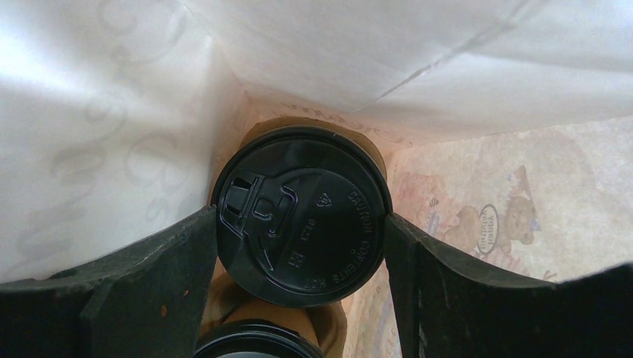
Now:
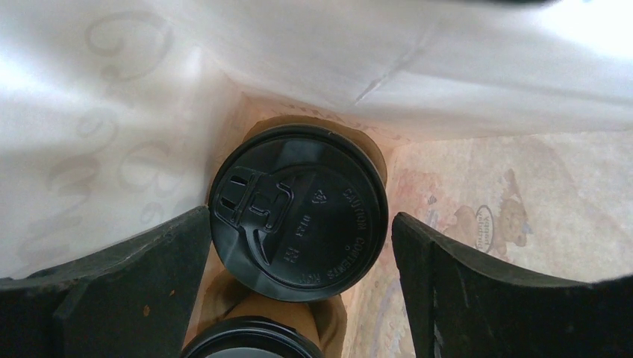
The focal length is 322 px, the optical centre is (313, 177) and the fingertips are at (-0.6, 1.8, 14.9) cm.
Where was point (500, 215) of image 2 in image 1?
[506, 214]
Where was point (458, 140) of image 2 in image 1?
[467, 140]
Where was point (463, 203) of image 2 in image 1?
[466, 204]
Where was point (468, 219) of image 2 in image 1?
[471, 219]
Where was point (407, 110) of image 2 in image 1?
[427, 106]
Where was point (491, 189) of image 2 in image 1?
[498, 188]
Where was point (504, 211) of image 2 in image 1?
[511, 209]
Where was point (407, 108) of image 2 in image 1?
[429, 105]
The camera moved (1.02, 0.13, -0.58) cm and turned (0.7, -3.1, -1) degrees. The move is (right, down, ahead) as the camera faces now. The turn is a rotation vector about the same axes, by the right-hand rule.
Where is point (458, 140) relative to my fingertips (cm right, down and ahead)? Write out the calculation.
Match in image 1: (467, 140)
Lens distortion: small
Corrected for the turn = (467, 140) rotated by (-0.7, 3.1, 1) degrees = (489, 146)
Parallax in x = 489 − 458 = 31 px
Pixels from centre = 489 − 313 = 176 px
Depth = (focal length × move right − pixels from centre × move ahead) ÷ parallax = (322 × 1.02 − 176 × (-0.58)) ÷ 31 = (328.44 − (-102.08)) ÷ 31 = 430.52 ÷ 31 = 13.9 cm
Right of the camera = (x − centre x) × depth ÷ focal length = (458 − 313) × 13.9 ÷ 322 = 6.3 cm
Down from the camera = (y − centre y) × depth ÷ focal length = (140 − 177) × 13.9 ÷ 322 = -1.6 cm
From the fingertips = (right, down, depth) − fingertips = (6.3, -1.6, 13.9) − (-0.6, 1.8, 14.9) = (6.9, -3.4, -1.0) cm
Between the fingers? no
